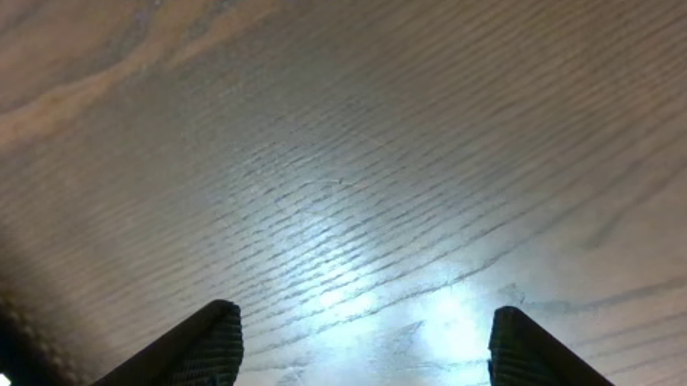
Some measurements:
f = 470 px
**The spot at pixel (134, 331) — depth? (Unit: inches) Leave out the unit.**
11.0

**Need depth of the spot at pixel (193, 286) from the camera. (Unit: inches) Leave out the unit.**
10.4

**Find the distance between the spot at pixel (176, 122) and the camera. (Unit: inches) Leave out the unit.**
9.0

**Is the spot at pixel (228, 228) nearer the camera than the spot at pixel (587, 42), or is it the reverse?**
spot at pixel (587, 42)

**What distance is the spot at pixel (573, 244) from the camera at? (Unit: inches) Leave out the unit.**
9.6

